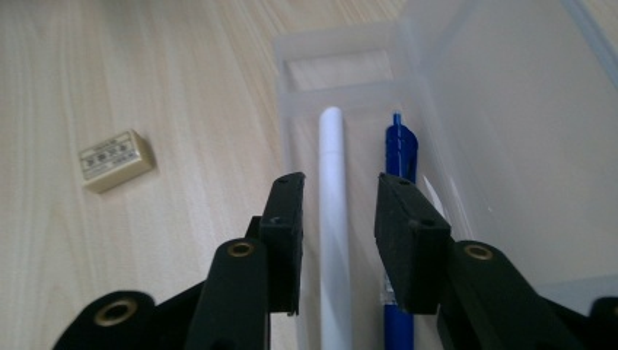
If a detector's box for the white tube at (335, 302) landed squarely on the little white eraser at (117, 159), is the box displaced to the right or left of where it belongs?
left
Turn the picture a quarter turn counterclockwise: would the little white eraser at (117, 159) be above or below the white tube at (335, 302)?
below
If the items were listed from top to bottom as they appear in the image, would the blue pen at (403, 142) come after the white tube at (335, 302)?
no
